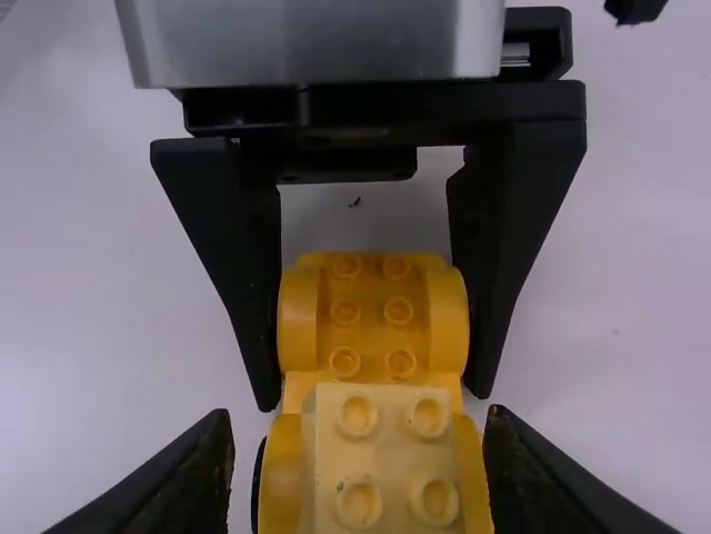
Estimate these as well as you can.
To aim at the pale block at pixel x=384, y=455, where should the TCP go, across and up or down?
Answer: 0.5 cm to the right and 0.0 cm down
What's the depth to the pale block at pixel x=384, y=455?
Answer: 8.9 cm
